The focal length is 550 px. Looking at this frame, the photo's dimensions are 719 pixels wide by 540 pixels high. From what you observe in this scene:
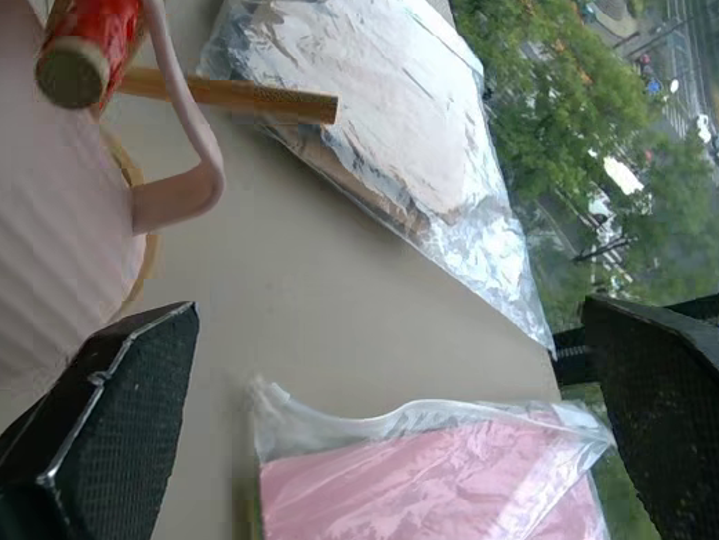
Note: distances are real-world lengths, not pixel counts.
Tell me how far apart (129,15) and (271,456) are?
20.4cm

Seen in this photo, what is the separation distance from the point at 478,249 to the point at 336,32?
17.6 centimetres

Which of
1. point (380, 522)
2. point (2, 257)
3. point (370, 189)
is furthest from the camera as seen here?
point (370, 189)

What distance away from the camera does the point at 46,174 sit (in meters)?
0.115

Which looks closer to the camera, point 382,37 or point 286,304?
point 286,304

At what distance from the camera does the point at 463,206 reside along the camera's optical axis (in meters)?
0.379

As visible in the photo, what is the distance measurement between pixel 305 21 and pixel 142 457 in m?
0.322

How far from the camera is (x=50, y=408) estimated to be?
0.061m

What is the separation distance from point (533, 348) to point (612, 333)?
13.65 inches

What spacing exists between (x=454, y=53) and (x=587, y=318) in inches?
15.86

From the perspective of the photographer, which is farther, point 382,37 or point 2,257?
point 382,37

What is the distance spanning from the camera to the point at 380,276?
0.356 meters

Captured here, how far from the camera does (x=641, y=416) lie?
3.27 inches

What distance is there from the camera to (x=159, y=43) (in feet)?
0.338

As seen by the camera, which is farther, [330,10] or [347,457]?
[330,10]

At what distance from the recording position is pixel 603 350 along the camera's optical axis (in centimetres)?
9.5

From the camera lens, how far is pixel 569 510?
1.054 ft

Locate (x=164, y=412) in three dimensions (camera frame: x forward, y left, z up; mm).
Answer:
(83, 30, -22)

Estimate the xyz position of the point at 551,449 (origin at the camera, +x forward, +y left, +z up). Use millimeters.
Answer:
(342, -117, -110)

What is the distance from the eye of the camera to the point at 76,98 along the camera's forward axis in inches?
2.93

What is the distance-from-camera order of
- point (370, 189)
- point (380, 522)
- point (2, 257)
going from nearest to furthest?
point (2, 257)
point (380, 522)
point (370, 189)

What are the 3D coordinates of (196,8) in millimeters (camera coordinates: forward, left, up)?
(332, 102, 164)
